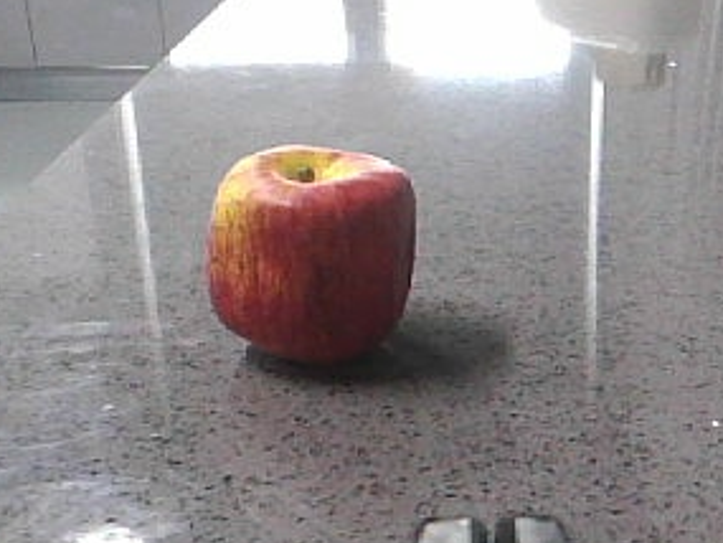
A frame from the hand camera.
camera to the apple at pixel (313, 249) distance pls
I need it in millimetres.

396 mm.

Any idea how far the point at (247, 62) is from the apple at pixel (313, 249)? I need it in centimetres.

50.5 cm.

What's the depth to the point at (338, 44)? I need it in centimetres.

92.1 cm.

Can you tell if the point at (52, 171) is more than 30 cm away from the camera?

Yes.

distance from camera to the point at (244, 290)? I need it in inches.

16.1 in.

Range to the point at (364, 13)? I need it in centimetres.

102.0 cm.

